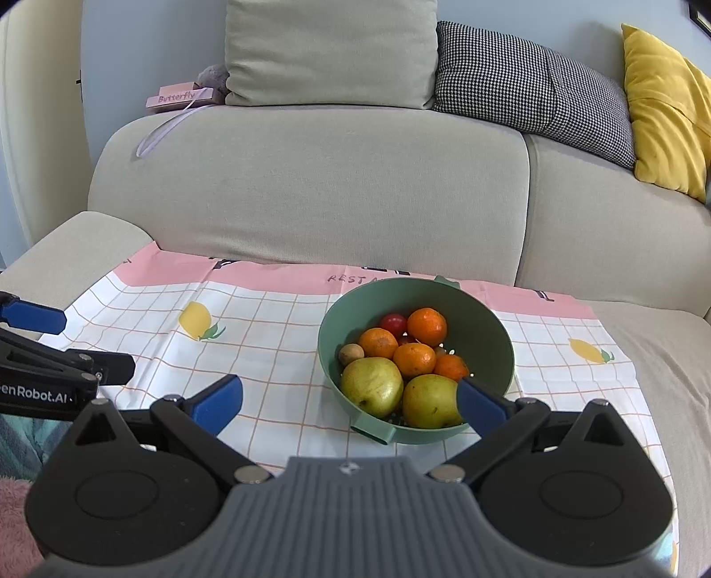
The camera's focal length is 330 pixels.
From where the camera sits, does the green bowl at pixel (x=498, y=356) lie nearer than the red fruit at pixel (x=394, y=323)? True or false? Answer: true
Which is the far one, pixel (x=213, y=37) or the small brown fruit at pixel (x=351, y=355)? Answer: Pixel (x=213, y=37) lies farther out.
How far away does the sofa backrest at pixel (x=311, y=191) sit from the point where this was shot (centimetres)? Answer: It's about 56.6 cm away.
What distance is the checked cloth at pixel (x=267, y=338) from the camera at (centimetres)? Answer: It's 41.8 cm away.
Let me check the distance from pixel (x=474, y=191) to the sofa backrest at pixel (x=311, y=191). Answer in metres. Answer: Close to 0.291 m.
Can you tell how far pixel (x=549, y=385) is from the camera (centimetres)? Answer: Estimated at 35.4 cm.
